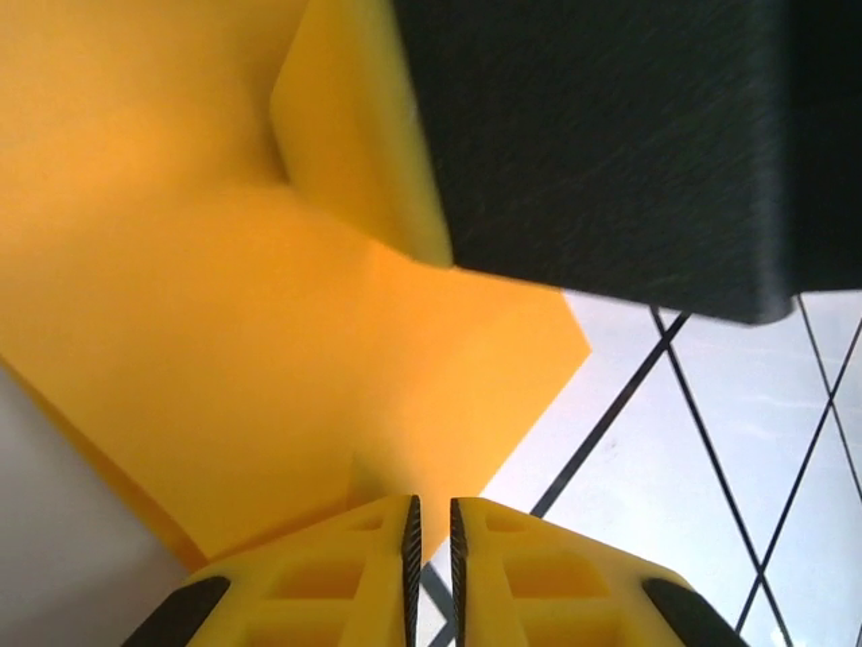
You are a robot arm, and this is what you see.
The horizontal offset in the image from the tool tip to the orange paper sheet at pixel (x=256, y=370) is 0.03 m to the left.
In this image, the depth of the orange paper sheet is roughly 0.09 m.
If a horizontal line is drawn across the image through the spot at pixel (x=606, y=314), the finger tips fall below it.
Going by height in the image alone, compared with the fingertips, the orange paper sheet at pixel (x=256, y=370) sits higher.
